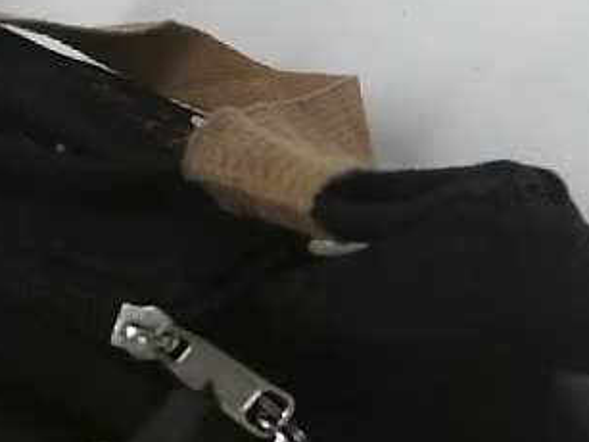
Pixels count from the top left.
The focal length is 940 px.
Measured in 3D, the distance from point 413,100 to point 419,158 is 2cm.
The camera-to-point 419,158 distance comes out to 35cm.
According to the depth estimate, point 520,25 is 35cm from the camera.
